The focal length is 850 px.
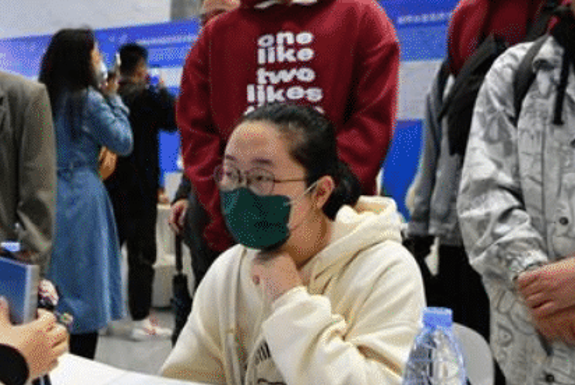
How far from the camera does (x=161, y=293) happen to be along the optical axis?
564 centimetres

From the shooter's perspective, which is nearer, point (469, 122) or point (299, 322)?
point (299, 322)

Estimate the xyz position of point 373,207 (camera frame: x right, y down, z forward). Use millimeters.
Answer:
(174, 30, 1763)

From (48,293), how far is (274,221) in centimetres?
44

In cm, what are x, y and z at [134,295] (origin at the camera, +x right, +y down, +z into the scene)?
(-87, 58, 478)

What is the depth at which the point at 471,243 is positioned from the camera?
1.76 metres

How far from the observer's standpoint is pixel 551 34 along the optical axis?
5.94ft

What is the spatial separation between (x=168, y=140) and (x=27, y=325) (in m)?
4.80

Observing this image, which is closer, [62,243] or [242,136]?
[242,136]

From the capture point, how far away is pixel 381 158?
2.23 metres

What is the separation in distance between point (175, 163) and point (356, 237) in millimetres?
4425

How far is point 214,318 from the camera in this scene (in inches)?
67.3

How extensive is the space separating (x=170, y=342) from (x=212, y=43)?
8.00ft

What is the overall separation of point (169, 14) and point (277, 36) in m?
3.95

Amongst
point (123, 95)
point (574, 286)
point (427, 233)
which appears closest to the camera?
point (574, 286)

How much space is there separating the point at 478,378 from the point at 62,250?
6.62ft

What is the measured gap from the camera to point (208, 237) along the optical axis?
7.79ft

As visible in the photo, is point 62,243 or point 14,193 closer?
point 14,193

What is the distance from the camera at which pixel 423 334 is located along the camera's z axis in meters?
1.27

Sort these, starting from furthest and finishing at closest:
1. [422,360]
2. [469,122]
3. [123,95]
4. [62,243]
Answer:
[123,95] → [62,243] → [469,122] → [422,360]

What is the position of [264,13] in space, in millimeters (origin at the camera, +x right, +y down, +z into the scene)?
(-66, -506, 2398)

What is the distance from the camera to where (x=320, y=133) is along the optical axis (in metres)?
1.68

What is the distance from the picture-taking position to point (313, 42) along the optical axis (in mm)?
2299
